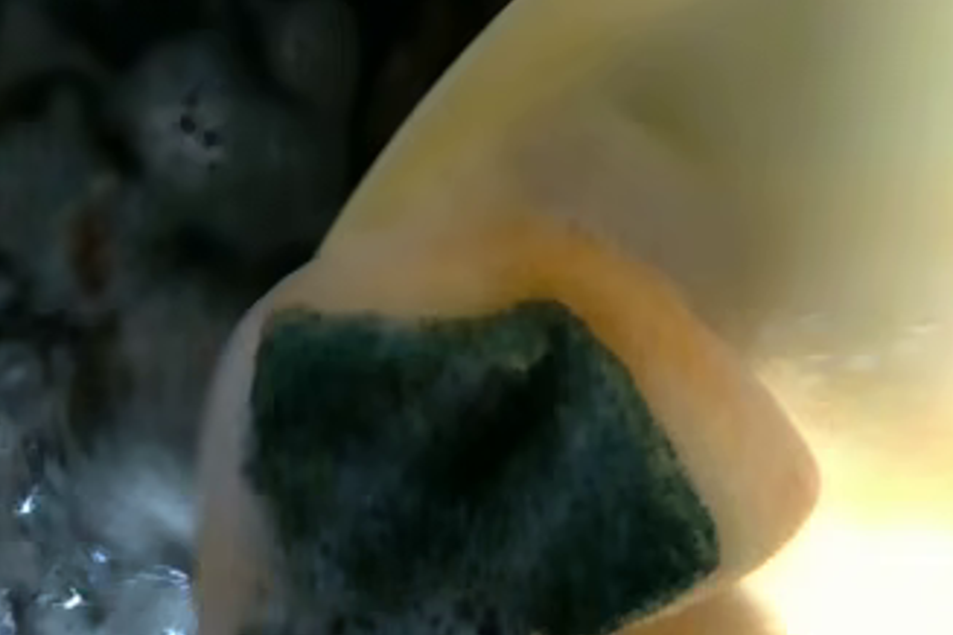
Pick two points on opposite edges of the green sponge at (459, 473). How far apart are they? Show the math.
Actual size ~ 3.8 cm
Edges: (252, 481), (677, 466)
Size in the image = sqrt((677 - 252)**2 + (481 - 466)**2) = 425 px
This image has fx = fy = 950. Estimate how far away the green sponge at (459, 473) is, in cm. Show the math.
Distance = focal length * actual size / size in the image = 950 * 3.8 / 425 = 8.5 cm
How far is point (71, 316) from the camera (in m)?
0.100
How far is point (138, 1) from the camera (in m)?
0.091
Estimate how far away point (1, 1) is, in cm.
9.2
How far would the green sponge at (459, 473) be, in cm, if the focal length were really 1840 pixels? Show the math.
Distance = focal length * actual size / size in the image = 1840 * 3.8 / 425 = 16.5 cm
